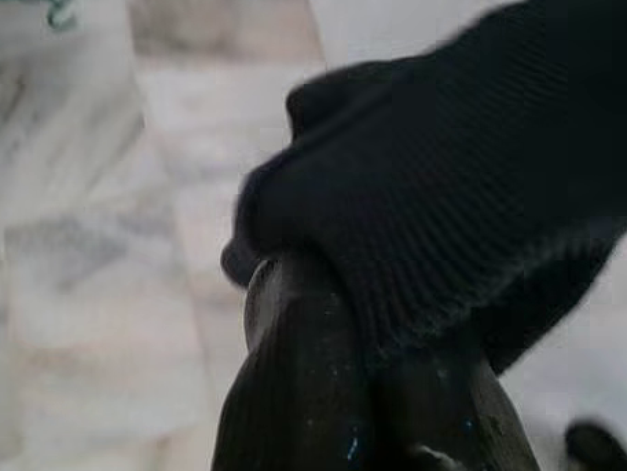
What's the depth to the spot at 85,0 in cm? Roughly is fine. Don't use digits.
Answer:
Ninety-two centimetres
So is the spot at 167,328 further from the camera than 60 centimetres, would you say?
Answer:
Yes
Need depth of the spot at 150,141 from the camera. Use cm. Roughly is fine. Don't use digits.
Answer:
Eighty-four centimetres
